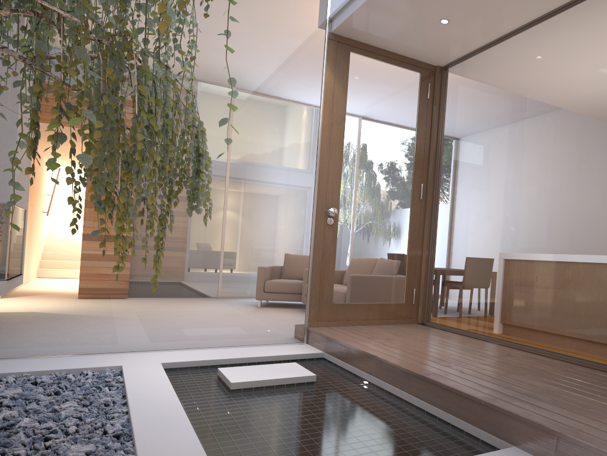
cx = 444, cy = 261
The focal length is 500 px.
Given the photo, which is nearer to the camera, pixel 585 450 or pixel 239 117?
pixel 585 450

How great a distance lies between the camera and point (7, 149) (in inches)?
120

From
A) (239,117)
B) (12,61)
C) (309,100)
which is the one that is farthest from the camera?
(309,100)

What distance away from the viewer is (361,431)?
2292 mm

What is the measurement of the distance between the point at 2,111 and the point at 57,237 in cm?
81

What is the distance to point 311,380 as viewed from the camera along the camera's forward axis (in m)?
3.10

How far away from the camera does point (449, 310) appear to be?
4.47 metres

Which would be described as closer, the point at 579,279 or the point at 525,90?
the point at 579,279

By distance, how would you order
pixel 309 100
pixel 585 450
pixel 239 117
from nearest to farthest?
pixel 585 450 < pixel 239 117 < pixel 309 100

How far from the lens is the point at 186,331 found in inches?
144

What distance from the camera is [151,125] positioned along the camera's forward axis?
1385 mm

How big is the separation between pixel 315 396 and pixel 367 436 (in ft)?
2.25

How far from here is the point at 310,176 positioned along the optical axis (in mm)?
4127

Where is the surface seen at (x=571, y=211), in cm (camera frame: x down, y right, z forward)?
(-34, 86, 336)

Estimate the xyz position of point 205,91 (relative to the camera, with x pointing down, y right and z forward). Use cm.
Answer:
(-124, -177, 365)

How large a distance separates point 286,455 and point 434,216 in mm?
3063

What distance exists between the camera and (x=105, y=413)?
232cm

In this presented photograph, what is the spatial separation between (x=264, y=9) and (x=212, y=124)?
3.30ft

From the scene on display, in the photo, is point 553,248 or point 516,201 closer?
point 553,248

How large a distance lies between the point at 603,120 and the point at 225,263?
288 cm

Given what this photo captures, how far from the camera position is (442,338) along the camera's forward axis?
3981mm

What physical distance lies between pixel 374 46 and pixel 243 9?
109 centimetres

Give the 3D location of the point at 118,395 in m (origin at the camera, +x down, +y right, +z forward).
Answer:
(0.69, -1.66, 2.56)
